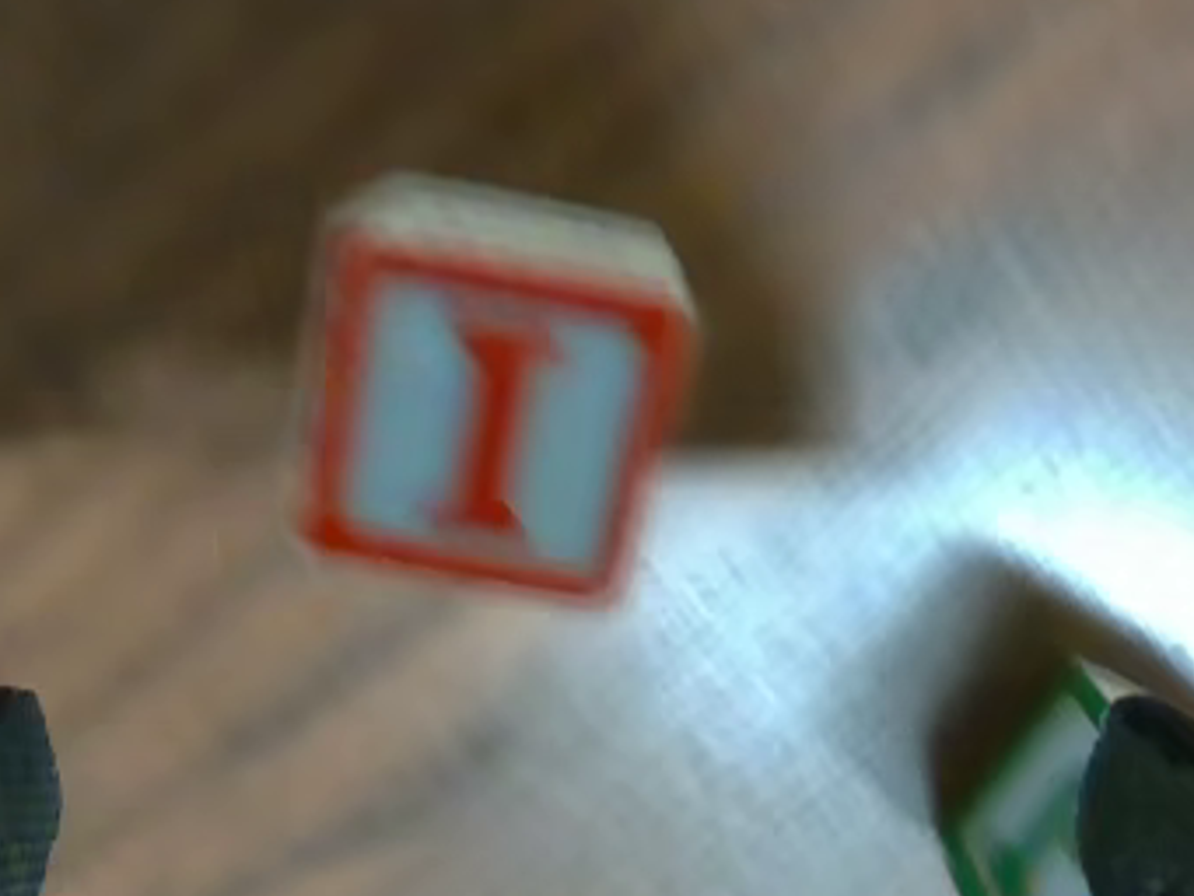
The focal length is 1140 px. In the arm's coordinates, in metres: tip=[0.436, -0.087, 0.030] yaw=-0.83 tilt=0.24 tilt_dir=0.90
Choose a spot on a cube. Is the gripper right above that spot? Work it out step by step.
Cube: at (505, 327)
Spot straight below the gripper: (563, 562)
Offset right in the image ≈ -0.004 m
Offset up in the image ≈ 0.035 m
Image right, in the arm's axes = (cos(yaw), sin(yaw)) = (cos(-0.83), sin(-0.83)) = (0.675, -0.738)
Image up, in the arm's axes = (-sin(yaw), cos(yaw)) = (0.738, 0.675)
Move = offset right * image right + offset up * image up = -0.004 * (0.675, -0.738) + 0.035 * (0.738, 0.675) = (0.023, 0.027) m
Target = tip + move = (0.436, -0.087) + (0.023, 0.027) = (0.459, -0.060) m
Length of the move = sqrt(0.023^2 + 0.027^2) = 0.035 m
Lined up (within 0.02 m)? 0.035 >= 0.02, so no
